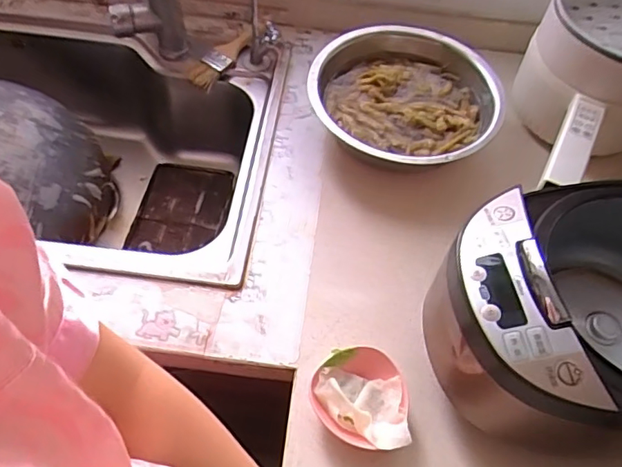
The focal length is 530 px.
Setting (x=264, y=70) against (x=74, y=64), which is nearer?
(x=264, y=70)

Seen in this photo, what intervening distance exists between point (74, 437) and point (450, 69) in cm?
69.6

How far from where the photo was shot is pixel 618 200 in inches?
21.04

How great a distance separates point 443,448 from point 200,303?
296mm

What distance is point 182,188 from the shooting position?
2.908 feet

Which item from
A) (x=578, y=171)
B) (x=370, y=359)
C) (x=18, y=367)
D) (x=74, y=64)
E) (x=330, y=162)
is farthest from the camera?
(x=74, y=64)

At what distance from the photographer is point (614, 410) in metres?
0.377

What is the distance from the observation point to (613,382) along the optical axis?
41.6 cm

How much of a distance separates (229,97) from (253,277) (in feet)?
1.086

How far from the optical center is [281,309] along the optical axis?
592 millimetres

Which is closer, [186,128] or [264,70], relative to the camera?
[264,70]

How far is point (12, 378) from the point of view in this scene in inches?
8.36

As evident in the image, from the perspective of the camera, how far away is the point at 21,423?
22.1 centimetres

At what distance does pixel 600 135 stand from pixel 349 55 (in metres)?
0.364

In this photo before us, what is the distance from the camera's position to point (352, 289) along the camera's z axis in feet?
2.009

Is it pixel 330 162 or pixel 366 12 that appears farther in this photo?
pixel 366 12

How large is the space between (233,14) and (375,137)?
1.164 feet

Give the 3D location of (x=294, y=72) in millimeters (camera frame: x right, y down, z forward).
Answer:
(-25, -239, 783)

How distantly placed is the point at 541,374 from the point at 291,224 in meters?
0.346

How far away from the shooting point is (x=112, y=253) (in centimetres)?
61.6

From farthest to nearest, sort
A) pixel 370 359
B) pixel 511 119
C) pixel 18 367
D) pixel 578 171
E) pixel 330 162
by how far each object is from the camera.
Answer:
pixel 511 119, pixel 330 162, pixel 578 171, pixel 370 359, pixel 18 367

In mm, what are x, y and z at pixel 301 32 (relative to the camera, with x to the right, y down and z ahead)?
(-15, -328, 861)

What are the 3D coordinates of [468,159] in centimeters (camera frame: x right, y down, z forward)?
(19.8, -9.4, 66.4)
